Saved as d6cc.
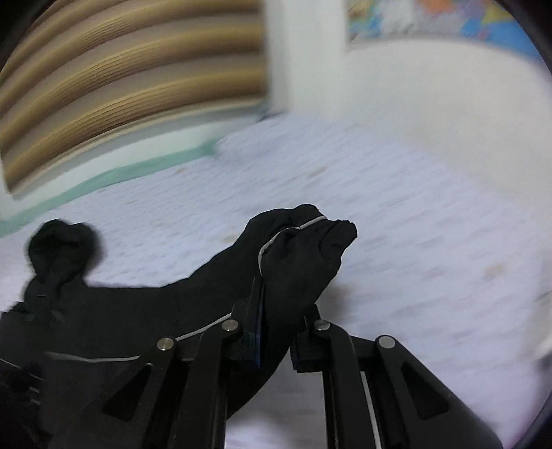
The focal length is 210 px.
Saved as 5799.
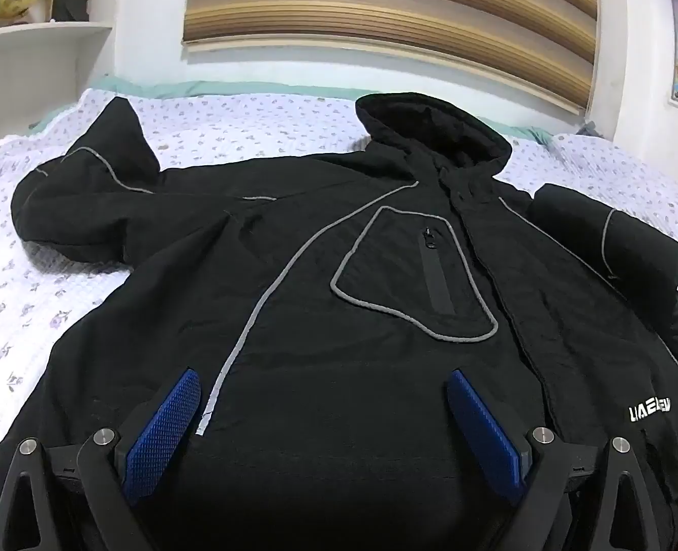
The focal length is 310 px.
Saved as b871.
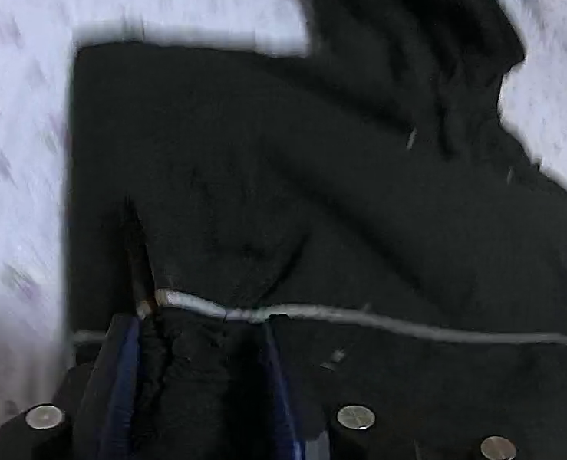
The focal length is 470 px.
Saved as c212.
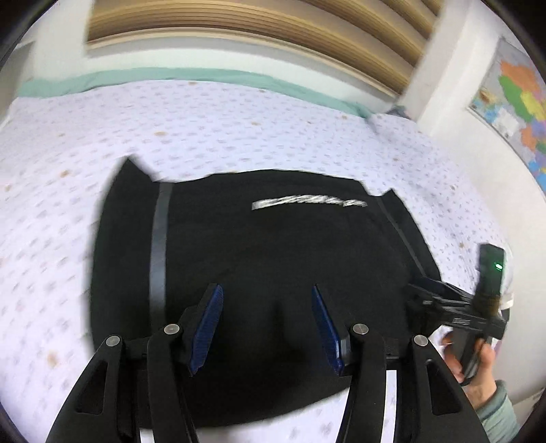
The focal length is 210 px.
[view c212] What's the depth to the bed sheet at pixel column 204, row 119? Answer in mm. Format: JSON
{"result_mm": 472}

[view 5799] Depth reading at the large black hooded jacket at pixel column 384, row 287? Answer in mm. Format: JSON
{"result_mm": 203}

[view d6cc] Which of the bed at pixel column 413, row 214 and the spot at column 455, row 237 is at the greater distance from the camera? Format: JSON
{"result": "bed at pixel column 413, row 214"}

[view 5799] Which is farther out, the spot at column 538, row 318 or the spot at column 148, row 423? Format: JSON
{"result": "spot at column 538, row 318"}

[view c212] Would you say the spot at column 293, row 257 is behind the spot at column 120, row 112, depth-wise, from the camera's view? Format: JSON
{"result": false}

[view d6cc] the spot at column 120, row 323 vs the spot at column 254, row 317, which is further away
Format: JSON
{"result": "spot at column 120, row 323"}

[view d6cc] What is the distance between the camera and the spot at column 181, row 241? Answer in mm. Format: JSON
{"result_mm": 402}

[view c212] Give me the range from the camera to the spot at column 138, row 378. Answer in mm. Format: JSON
{"result_mm": 54}

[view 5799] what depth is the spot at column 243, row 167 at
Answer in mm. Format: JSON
{"result_mm": 325}

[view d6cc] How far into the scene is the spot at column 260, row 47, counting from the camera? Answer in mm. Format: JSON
{"result_mm": 606}

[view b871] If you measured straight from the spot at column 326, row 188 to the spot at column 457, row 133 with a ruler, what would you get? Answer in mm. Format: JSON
{"result_mm": 172}

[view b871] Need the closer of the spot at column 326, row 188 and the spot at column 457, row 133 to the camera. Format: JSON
{"result": "spot at column 326, row 188"}

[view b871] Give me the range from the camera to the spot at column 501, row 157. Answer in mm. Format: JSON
{"result_mm": 368}

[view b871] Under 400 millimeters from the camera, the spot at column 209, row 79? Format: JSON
{"result": true}

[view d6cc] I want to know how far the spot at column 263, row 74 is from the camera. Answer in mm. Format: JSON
{"result_mm": 672}

